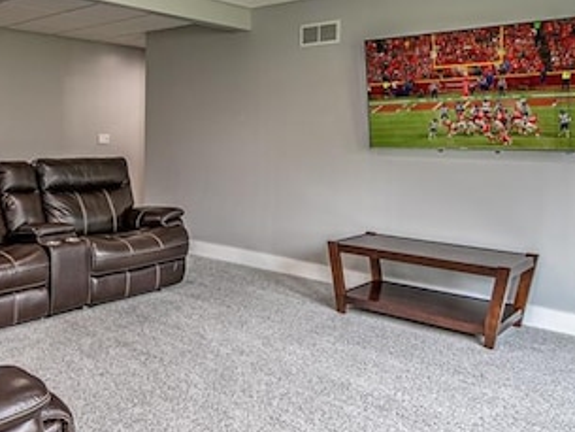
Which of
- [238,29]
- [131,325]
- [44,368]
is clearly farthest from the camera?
[238,29]

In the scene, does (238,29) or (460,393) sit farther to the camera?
(238,29)

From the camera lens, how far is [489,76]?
15.3ft

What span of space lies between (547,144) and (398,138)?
3.52 ft

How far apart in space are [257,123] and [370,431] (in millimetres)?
3802

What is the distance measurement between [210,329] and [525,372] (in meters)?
1.83

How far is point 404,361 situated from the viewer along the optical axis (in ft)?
12.4

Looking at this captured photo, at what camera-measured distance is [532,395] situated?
3.38m

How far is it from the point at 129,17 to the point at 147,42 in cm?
86

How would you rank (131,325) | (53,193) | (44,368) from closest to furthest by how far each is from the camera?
(44,368) → (131,325) → (53,193)

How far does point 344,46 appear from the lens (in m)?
5.54

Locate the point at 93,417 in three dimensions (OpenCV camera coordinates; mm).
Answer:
(-839, 872, 2745)

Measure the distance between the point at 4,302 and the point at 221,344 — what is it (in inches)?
53.5

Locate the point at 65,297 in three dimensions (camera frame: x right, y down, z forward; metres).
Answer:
(-1.47, 0.53, 4.24)

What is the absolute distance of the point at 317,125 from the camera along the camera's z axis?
18.8 ft

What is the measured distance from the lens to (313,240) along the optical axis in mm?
5800

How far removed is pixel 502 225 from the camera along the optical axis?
4.77 m

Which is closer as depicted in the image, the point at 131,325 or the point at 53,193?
the point at 131,325

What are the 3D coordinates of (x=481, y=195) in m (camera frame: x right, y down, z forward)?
(1.33, -0.13, 4.85)

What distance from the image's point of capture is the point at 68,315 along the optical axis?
14.0 feet

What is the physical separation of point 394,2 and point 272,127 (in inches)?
57.6

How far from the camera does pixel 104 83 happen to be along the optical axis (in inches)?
315
